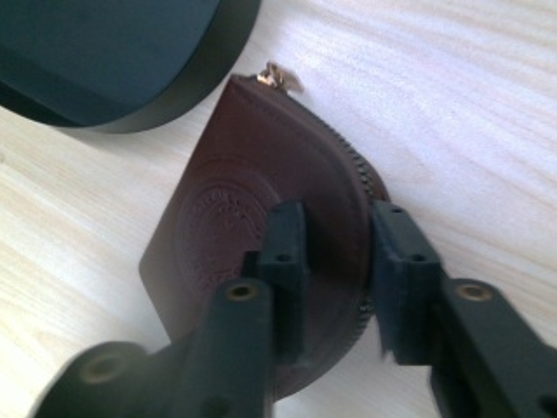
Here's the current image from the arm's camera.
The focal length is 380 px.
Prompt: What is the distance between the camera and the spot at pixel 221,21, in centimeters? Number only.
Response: 14.5

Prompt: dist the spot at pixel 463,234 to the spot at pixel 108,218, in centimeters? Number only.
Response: 16.9

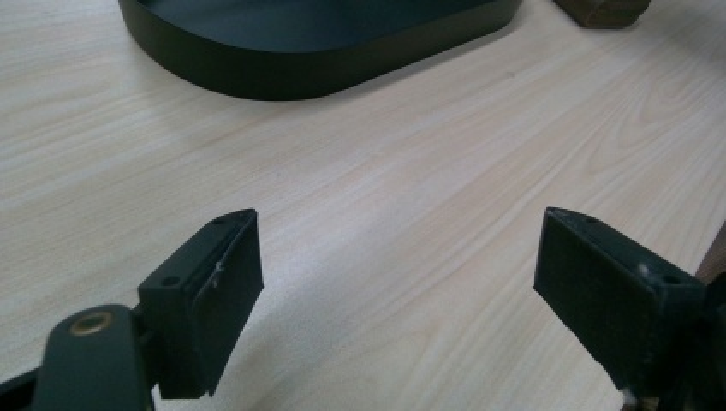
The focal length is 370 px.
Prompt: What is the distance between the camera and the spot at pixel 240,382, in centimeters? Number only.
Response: 12.2

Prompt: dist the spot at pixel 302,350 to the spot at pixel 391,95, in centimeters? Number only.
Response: 14.2

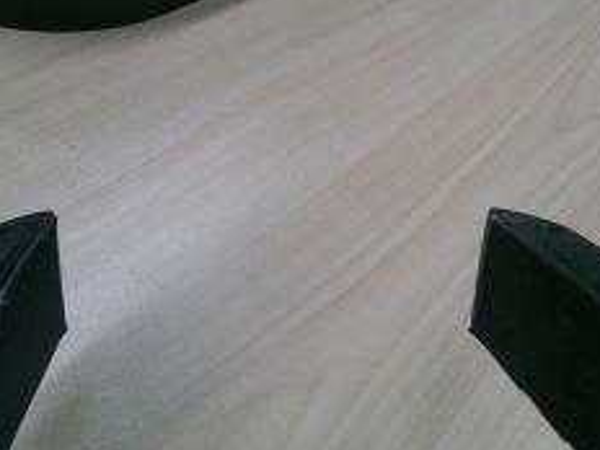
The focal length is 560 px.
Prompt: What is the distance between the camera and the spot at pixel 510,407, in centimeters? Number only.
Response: 16.1

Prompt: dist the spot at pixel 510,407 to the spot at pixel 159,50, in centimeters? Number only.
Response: 14.7

